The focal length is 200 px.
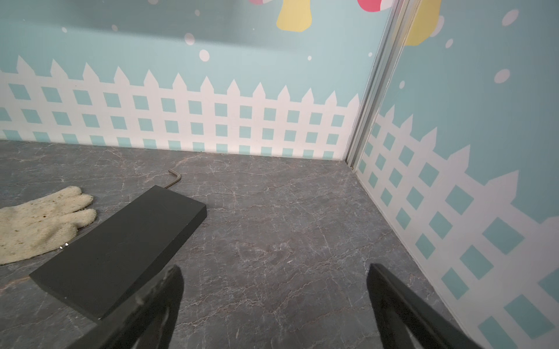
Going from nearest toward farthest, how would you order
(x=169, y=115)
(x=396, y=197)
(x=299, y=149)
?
(x=396, y=197) → (x=169, y=115) → (x=299, y=149)

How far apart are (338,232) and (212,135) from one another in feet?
1.216

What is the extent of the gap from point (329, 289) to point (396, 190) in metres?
0.261

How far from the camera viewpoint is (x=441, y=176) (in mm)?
313

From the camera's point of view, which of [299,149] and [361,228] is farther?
[299,149]

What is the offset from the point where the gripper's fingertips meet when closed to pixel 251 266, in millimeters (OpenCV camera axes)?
(-31, 74, 167)

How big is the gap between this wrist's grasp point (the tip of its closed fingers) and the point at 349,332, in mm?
189

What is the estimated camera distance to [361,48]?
43.7 centimetres

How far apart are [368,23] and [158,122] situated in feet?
1.713

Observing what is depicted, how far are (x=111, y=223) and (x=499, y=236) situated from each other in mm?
490

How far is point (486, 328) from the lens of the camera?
0.798 ft

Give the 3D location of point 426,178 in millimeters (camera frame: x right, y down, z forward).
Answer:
(264, 18, 340)

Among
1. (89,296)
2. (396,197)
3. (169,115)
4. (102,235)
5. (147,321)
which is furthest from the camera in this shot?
(169,115)

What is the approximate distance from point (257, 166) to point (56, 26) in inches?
18.16

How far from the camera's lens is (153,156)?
437 millimetres

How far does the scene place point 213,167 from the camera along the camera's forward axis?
43.1cm

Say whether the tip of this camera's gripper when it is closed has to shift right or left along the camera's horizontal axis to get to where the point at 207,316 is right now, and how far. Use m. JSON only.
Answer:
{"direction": "left", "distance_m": 0.072}

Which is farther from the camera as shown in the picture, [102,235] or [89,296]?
[102,235]

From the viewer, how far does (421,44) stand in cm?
36.4

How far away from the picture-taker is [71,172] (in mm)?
367

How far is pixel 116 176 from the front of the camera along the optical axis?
37.2cm

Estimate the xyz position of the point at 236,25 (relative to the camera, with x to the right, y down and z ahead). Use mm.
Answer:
(-79, -271, 399)

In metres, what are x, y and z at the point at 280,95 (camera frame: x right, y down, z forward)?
(0.013, -0.162, 0.474)

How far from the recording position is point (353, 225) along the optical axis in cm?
34.3

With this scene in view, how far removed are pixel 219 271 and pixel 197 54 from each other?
39.9cm

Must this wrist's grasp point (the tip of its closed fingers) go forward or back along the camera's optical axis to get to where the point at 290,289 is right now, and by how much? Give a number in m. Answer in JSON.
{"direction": "forward", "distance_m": 0.150}

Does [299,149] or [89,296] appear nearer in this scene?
[89,296]
